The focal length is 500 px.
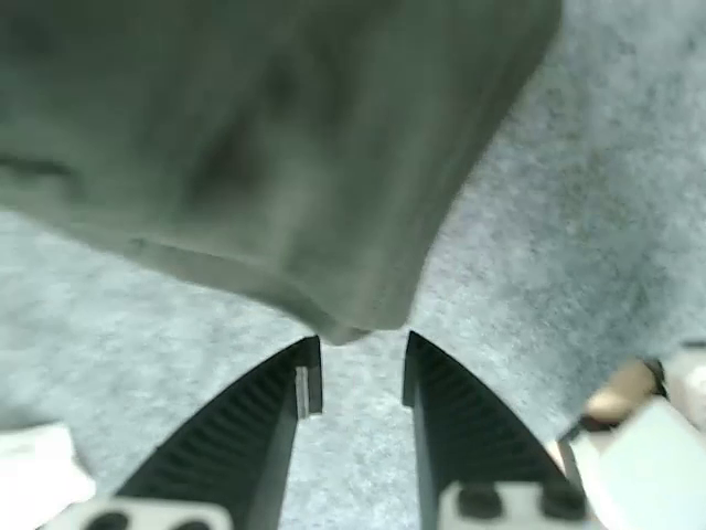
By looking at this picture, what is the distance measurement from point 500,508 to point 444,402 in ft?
0.110

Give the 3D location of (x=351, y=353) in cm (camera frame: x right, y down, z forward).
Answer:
(0.0, 3.5, 19.7)

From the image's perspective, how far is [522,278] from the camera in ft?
0.626

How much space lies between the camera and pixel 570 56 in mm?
155

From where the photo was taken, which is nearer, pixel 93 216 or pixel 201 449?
pixel 201 449

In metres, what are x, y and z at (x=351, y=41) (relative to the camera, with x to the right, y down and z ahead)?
(0.000, -0.062, 0.137)

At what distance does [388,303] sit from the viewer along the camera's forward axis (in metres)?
0.185

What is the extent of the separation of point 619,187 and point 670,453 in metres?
0.114

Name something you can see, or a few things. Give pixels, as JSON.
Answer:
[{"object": "dark shirt", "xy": [277, 145]}]

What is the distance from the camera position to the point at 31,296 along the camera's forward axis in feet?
0.550

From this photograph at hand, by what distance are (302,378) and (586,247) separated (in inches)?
4.92

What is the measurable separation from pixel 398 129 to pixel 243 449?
10.0 cm

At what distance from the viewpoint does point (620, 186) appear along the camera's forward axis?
178 millimetres

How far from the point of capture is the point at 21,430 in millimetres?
193

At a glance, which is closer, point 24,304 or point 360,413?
point 24,304

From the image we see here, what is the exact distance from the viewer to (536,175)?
0.172 metres

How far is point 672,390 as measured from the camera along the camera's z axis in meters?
0.218

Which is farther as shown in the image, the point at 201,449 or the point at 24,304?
the point at 24,304
